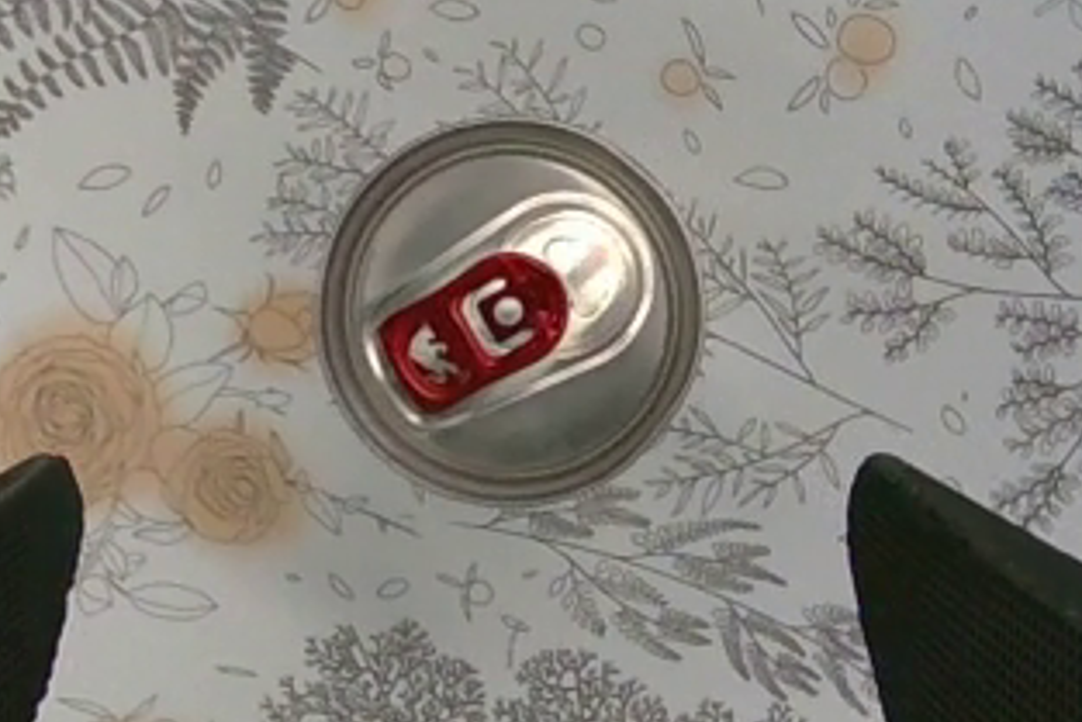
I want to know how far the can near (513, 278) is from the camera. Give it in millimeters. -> 178 mm
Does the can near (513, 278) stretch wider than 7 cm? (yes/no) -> no
